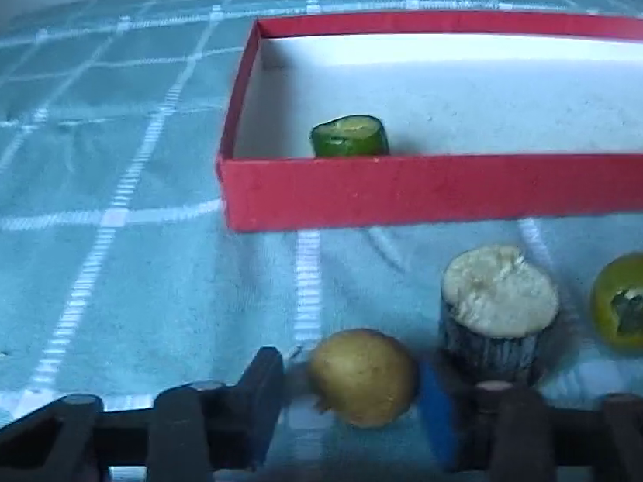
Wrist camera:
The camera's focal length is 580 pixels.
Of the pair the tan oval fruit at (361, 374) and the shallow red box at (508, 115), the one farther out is the shallow red box.
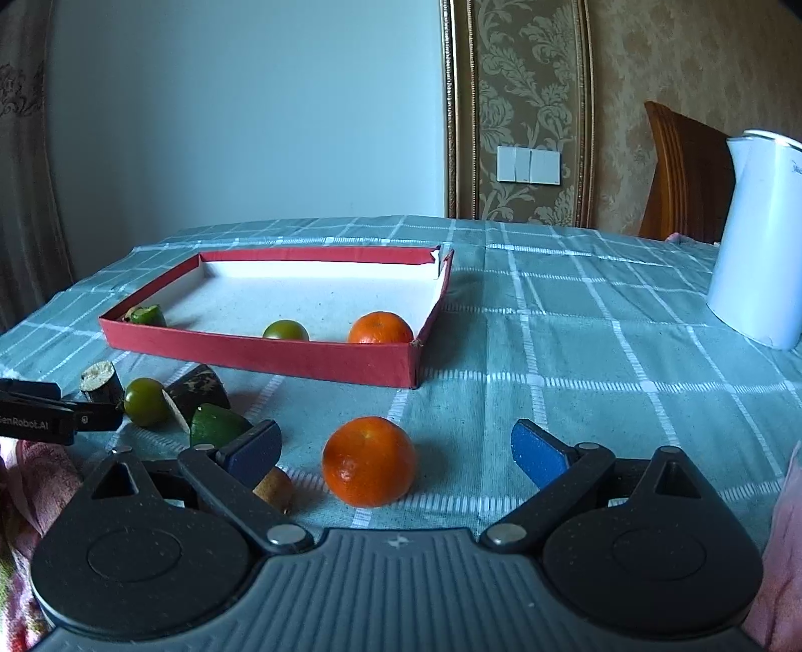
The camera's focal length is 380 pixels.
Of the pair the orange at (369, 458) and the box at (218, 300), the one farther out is the box.
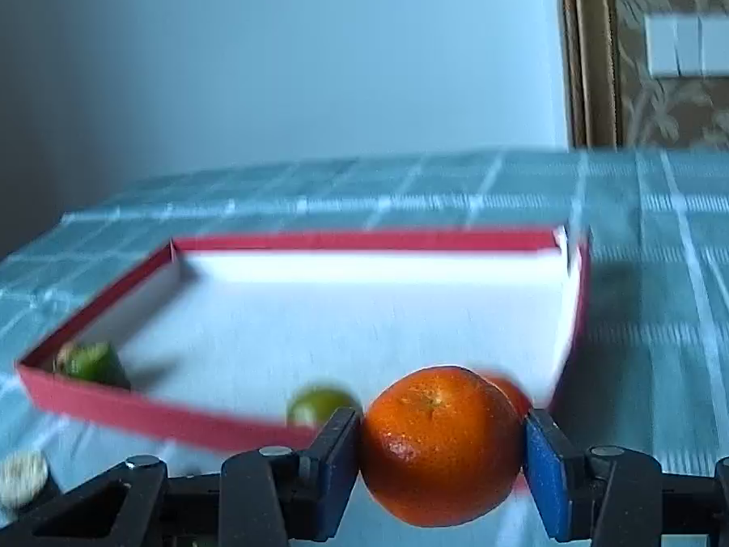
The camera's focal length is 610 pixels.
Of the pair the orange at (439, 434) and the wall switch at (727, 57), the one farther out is the wall switch.
